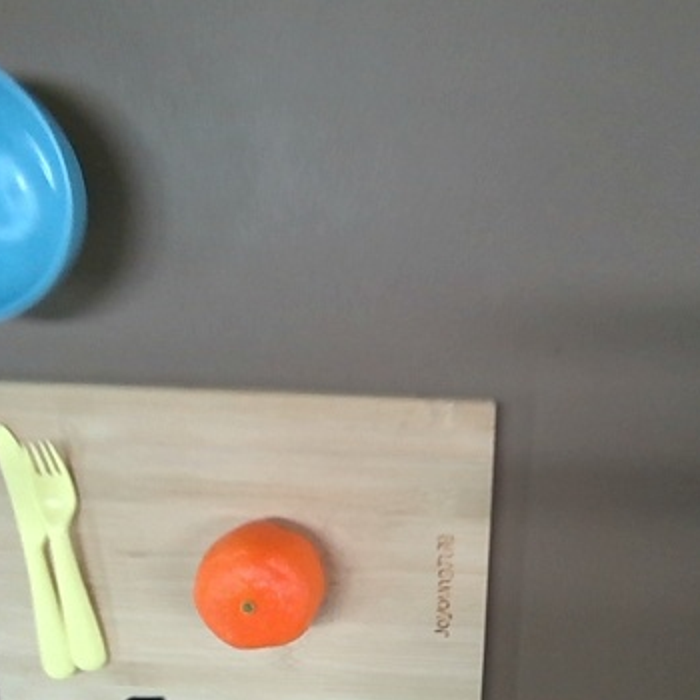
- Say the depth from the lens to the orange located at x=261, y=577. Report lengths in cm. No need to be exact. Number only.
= 43
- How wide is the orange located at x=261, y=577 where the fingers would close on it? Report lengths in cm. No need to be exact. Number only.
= 7
